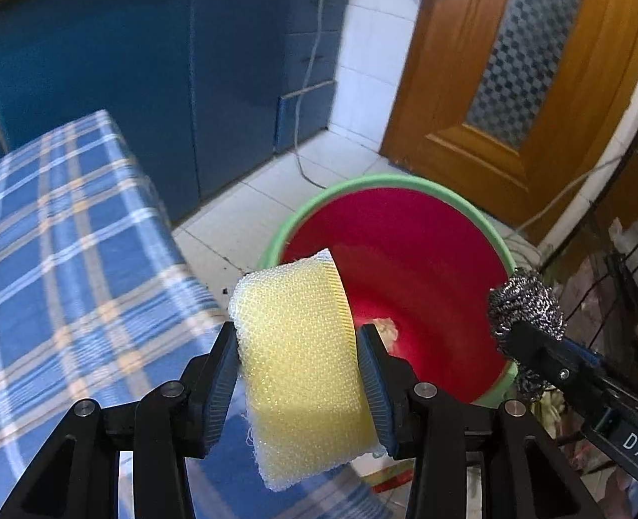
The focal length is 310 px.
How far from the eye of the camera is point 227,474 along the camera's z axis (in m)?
0.12

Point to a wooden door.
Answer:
[535, 57]

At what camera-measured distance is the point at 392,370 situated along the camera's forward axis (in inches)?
3.52

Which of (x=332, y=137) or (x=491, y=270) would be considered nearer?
(x=491, y=270)

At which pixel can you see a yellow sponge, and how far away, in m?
[302, 368], 0.105 m

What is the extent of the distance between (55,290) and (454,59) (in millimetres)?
1223

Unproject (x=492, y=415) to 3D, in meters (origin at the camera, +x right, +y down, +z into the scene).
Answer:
(0.050, 0.045, 0.070)

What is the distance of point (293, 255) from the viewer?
282 millimetres

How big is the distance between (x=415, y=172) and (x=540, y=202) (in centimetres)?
57.2

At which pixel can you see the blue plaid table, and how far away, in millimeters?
[59, 249], 174 millimeters

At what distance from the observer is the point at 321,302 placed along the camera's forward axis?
0.12m

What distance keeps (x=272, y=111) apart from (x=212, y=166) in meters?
0.30

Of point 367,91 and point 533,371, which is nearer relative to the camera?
point 533,371

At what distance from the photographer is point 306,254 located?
31.0 centimetres

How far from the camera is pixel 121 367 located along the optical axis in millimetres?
138

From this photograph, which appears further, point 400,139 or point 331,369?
point 400,139

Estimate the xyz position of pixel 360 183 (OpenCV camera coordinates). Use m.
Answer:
(0.043, -0.077, 0.305)

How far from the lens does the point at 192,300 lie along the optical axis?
17.2cm

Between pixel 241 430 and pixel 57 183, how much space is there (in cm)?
28.3

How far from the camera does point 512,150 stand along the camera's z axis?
984 mm
